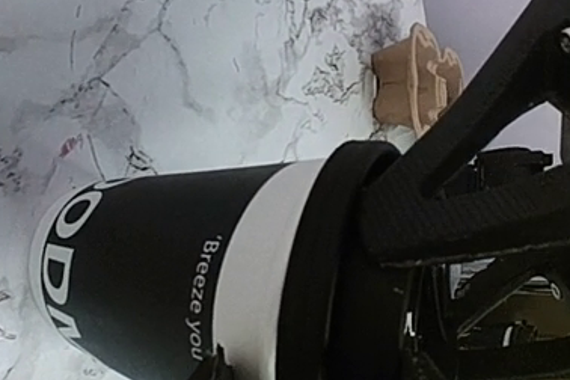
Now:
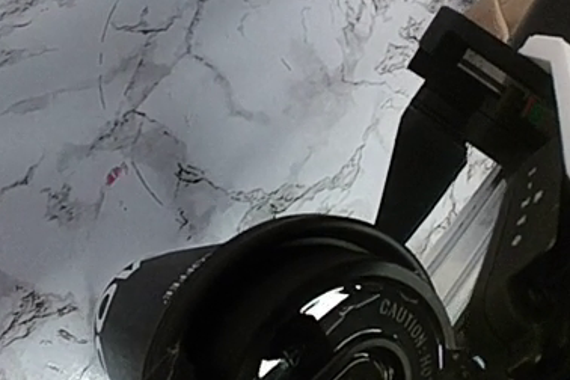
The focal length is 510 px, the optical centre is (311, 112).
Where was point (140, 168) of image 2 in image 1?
[95, 144]
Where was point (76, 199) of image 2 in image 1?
[25, 168]
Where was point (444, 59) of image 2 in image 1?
moved
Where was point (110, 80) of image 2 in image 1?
[83, 38]
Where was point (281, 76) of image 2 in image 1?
[231, 75]
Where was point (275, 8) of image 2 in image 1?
[237, 6]
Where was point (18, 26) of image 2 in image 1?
out of view
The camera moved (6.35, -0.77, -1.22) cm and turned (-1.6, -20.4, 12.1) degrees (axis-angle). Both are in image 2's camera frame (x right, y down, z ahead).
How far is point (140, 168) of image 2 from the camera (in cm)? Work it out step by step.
Same point in image 1: (95, 144)
Lens distortion: too large to triangulate
Estimated depth ≈ 21.1 cm
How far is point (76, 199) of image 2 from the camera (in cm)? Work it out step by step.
Same point in image 1: (25, 168)
Lens distortion: too large to triangulate
Estimated depth ≈ 19.0 cm
